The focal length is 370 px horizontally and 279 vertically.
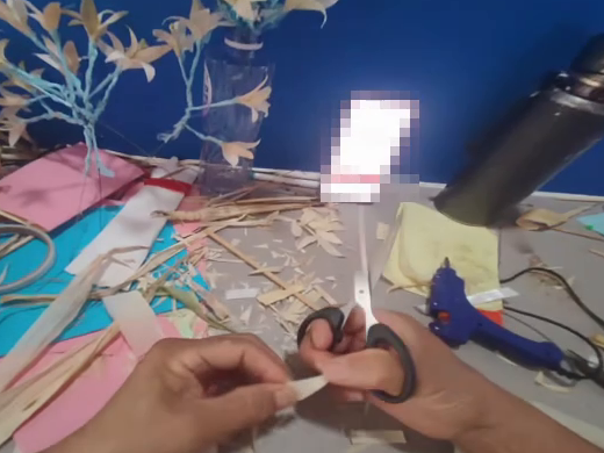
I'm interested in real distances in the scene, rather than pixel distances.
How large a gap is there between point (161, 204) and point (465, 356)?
35.7cm

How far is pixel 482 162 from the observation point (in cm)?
44.1

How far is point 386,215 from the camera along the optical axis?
477 mm

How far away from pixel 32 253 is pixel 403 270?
1.218 feet

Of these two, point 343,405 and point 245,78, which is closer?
point 343,405

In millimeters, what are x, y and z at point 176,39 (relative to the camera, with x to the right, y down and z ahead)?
(-110, -217, 305)

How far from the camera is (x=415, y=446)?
281mm

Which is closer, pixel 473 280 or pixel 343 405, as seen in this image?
pixel 343 405

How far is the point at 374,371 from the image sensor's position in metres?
0.20

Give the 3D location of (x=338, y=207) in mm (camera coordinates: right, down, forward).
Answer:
(42, -32, 463)

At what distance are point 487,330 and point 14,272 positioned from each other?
427 mm

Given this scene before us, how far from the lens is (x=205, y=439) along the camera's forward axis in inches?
6.82

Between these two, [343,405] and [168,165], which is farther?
[168,165]

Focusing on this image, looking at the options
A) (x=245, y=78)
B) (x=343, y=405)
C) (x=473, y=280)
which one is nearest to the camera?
(x=343, y=405)

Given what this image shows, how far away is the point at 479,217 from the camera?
50.0 centimetres

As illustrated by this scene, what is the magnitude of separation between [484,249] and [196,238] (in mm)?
339

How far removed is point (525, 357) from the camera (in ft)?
1.16

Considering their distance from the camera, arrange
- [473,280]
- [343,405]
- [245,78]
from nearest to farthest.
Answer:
1. [343,405]
2. [245,78]
3. [473,280]

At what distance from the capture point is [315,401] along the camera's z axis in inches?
11.31

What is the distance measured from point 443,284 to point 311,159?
9.25 inches

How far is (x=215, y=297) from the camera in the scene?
32.2 cm

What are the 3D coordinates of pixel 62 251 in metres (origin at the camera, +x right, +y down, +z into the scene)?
(-0.229, 0.032, 0.325)

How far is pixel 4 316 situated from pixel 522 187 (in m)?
0.54
